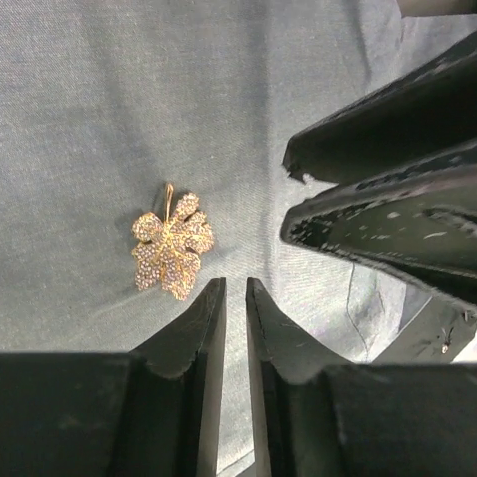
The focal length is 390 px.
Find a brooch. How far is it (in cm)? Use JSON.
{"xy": [172, 245], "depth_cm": 15.1}
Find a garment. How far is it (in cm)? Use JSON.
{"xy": [57, 117], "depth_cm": 11.8}
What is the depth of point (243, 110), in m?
0.153
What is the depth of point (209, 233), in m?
0.161
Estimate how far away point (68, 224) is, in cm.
12.9
